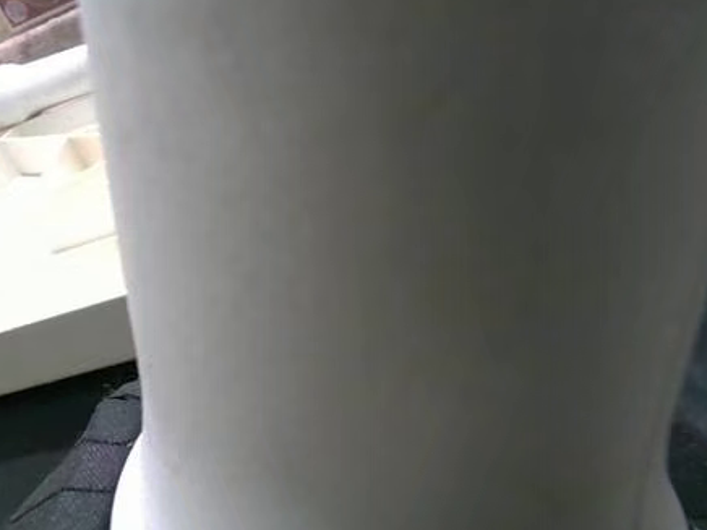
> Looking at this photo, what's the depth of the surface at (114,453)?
It's roughly 7.5 cm from the lens.
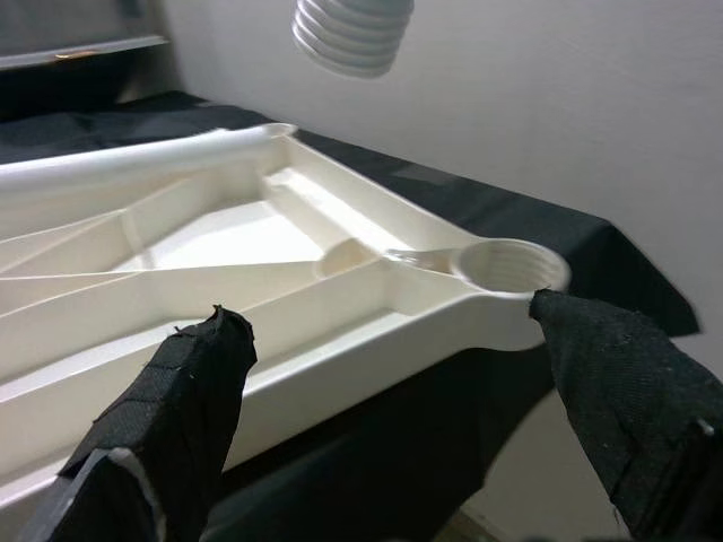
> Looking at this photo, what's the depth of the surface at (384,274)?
It's roughly 23.8 cm from the lens.
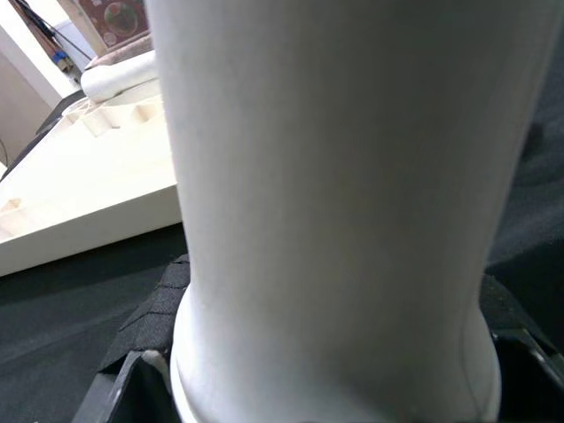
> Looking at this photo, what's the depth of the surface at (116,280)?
It's roughly 25.4 cm from the lens.
